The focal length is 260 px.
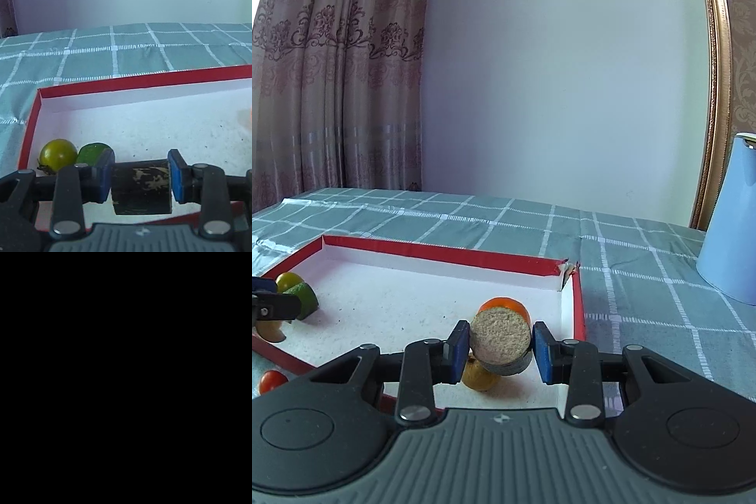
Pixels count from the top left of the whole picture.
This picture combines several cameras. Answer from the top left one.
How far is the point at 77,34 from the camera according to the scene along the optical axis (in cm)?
56.5

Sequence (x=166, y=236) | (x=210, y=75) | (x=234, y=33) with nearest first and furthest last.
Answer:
1. (x=166, y=236)
2. (x=210, y=75)
3. (x=234, y=33)

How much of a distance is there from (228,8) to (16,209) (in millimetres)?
1163

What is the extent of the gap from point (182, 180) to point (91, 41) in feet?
1.528

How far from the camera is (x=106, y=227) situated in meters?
0.066

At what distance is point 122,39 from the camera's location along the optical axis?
51.5 cm

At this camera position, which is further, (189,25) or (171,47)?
(189,25)

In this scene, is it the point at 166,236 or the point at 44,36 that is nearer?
the point at 166,236

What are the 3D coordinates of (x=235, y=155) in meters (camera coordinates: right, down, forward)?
(0.108, 0.032, 0.240)

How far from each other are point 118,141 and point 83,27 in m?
1.039

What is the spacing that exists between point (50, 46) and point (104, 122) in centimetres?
29.6

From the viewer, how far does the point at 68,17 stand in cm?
114.4

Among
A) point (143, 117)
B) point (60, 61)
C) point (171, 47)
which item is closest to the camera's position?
point (143, 117)

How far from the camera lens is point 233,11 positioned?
0.982 meters

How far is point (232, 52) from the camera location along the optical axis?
450 mm

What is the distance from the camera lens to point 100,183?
0.105 metres

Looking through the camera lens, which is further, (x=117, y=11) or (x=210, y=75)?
(x=117, y=11)

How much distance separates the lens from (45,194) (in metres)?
0.095

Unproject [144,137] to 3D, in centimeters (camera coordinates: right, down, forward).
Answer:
(2.0, 1.2, 26.8)

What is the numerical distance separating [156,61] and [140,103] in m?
0.140

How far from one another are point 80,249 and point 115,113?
0.818 ft

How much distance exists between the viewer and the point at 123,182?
13.1 centimetres

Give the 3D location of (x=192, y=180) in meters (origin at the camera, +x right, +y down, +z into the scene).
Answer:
(0.027, 0.023, 0.101)
